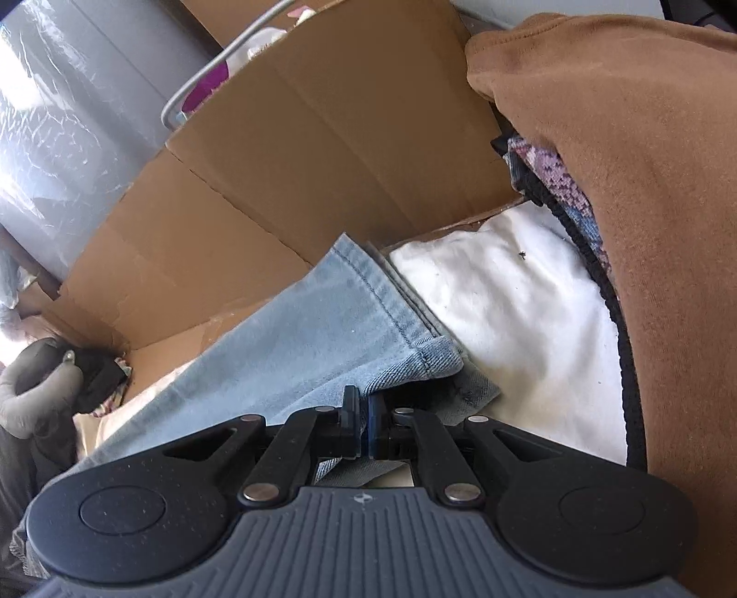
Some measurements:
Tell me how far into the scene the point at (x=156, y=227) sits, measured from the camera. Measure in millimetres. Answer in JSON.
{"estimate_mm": 334}

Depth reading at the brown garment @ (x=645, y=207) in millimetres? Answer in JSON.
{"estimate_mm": 73}

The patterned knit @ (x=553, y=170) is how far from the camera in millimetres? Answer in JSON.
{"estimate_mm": 107}

